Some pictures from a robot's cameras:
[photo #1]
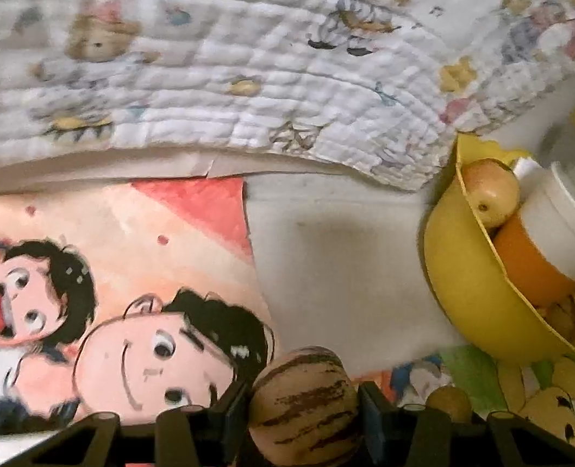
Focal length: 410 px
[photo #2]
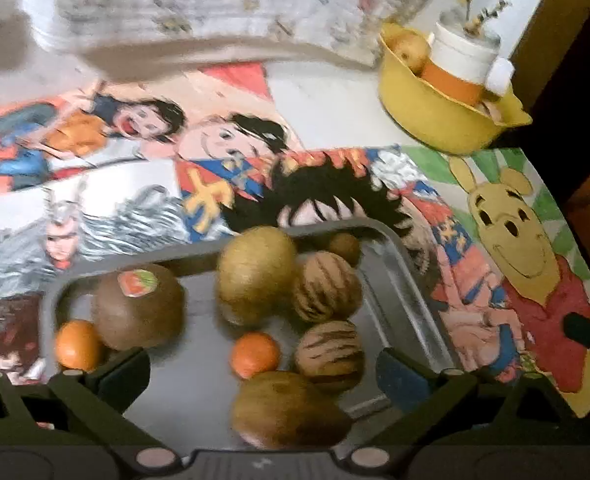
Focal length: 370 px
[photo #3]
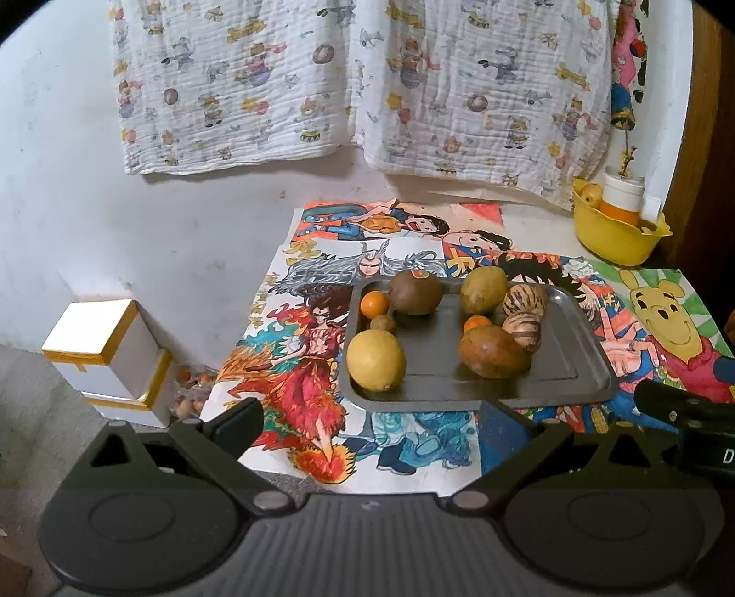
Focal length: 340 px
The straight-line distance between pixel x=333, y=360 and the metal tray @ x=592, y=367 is 30.4cm.
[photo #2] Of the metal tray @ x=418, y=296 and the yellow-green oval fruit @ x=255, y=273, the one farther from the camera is the metal tray.
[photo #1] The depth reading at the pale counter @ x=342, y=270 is 30.5cm.
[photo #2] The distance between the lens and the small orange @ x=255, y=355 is 22.9cm.
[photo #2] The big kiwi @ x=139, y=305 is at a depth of 20.8cm.
